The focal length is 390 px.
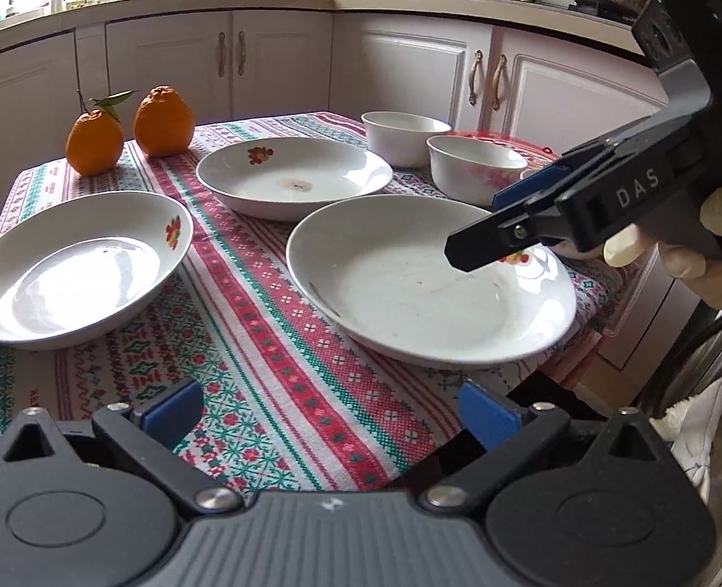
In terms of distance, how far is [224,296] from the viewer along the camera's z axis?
0.236 meters

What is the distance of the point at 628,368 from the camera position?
2.658ft

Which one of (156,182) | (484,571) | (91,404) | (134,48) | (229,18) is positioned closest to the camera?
(484,571)

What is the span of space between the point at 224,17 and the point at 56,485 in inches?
48.58

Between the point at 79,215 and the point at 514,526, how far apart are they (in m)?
0.343

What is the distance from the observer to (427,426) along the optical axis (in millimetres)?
174

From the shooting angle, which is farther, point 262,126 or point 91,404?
point 262,126

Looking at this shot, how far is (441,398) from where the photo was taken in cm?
18.8

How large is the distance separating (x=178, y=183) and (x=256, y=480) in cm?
33.1

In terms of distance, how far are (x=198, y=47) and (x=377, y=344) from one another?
113.2 cm

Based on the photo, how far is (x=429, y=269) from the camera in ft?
0.889

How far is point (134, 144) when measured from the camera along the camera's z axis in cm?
48.4

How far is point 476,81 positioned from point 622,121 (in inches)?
14.80

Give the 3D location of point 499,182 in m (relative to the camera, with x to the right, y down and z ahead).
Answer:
(0.134, -0.105, 0.351)

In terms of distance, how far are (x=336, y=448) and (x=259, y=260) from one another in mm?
156

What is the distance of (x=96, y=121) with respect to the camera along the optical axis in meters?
0.354

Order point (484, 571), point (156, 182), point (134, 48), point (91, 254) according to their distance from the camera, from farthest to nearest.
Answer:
point (134, 48) > point (156, 182) > point (91, 254) > point (484, 571)

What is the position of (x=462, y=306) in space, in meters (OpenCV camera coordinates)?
(0.063, 0.008, 0.242)

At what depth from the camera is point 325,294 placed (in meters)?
0.225

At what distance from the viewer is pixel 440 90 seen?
0.940 metres

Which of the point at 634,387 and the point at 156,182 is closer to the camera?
the point at 156,182

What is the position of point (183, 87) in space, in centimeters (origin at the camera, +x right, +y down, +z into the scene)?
(-50.6, -60.0, 94.7)

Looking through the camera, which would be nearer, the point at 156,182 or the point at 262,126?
the point at 156,182
